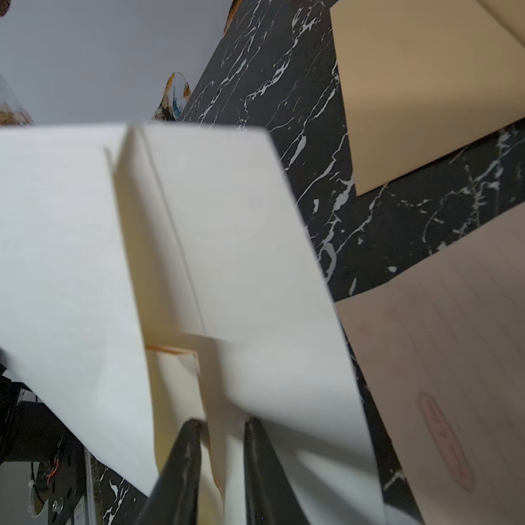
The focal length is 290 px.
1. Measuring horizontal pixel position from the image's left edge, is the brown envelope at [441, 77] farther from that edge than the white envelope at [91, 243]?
Yes
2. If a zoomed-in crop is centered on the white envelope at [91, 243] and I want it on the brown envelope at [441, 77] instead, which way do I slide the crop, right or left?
Right
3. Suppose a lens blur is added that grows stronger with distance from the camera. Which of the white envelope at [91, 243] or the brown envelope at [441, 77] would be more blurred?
The brown envelope
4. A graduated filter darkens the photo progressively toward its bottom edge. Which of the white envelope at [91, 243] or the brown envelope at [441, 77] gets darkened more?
The white envelope
